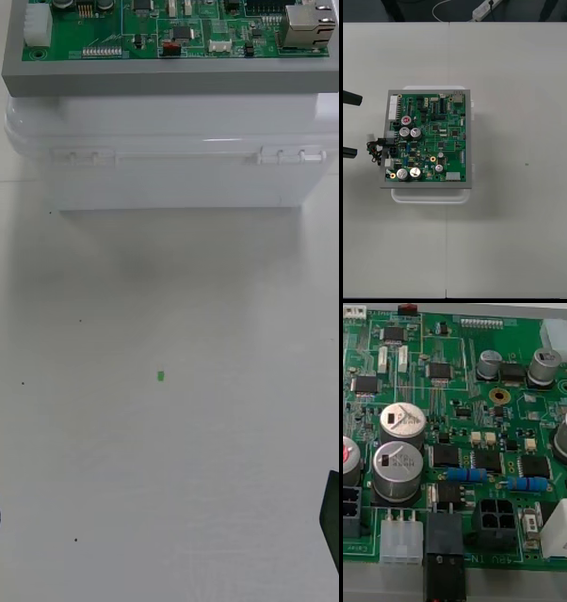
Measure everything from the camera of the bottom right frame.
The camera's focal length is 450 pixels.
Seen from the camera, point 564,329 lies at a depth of 23.1cm.
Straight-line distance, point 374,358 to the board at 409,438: 6.5cm.
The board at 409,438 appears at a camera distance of 16.4cm.
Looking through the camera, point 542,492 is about 17.7cm away.
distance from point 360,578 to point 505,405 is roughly 10.0cm
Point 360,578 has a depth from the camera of 14.6cm.
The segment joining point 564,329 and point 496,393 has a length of 5.4cm.
